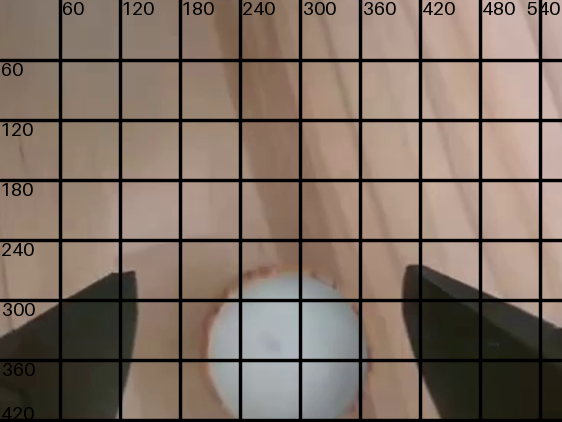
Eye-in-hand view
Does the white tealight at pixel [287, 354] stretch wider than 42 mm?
yes
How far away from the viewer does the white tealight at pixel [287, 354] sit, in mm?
169 mm
